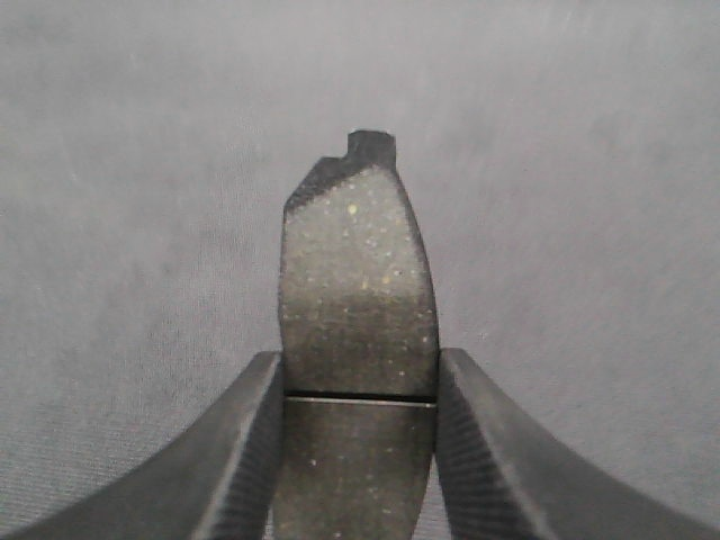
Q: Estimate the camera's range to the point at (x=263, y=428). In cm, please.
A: Roughly 9.6 cm
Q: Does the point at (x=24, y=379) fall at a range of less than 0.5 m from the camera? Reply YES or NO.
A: YES
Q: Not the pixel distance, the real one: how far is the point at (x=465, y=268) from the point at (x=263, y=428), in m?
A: Roughly 0.291 m
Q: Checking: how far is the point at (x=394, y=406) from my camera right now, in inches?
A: Roughly 4.7 in
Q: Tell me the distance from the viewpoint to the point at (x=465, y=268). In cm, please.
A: Roughly 37.2 cm
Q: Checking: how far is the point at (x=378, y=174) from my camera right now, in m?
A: Roughly 0.118 m
